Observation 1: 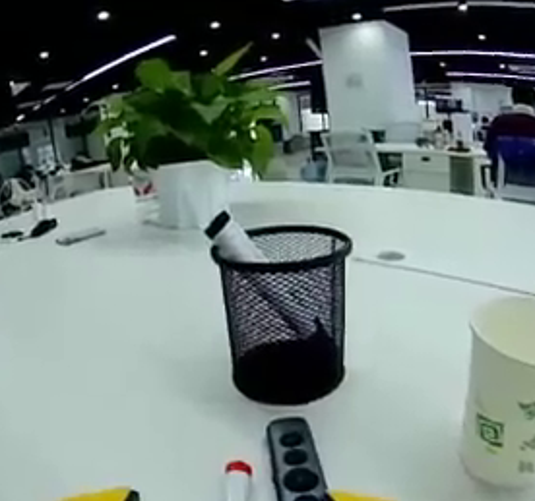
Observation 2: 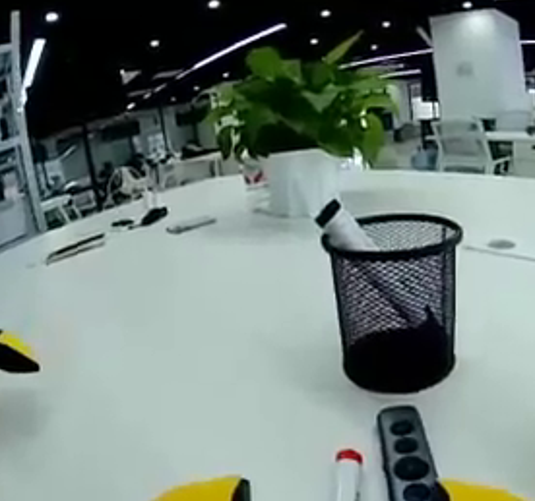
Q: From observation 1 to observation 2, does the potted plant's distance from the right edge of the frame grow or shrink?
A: Shrink
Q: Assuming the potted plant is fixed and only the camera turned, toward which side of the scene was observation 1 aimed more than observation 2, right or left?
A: Right
